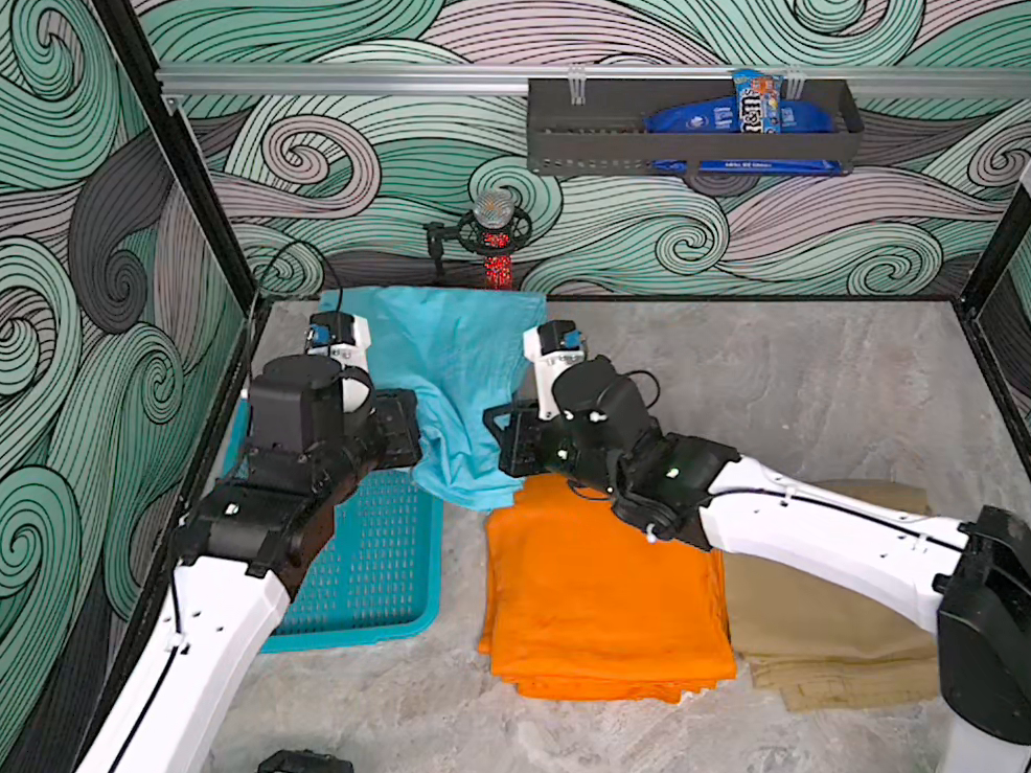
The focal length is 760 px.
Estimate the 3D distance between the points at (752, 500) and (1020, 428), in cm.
77.8
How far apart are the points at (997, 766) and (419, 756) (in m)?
0.55
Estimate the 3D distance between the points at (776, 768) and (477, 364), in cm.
53.0
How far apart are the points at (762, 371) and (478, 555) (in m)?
0.50
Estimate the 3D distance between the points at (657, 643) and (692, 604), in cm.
6.7
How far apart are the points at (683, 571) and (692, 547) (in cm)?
29.2
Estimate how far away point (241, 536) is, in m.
0.50
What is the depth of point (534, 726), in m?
0.82
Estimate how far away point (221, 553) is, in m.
0.50
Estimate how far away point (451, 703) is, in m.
0.84
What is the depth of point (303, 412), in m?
0.55
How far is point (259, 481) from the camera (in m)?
0.56
